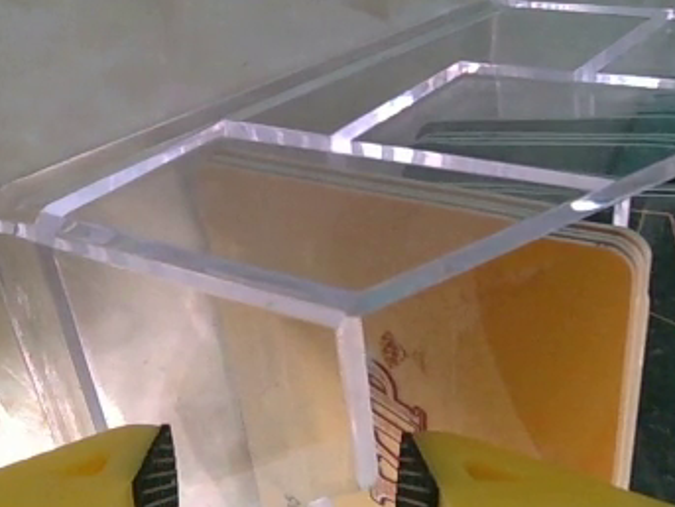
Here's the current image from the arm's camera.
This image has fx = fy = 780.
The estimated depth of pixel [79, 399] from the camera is 11 cm.
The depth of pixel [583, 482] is 8 cm.
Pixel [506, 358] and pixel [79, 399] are 6 cm apart.
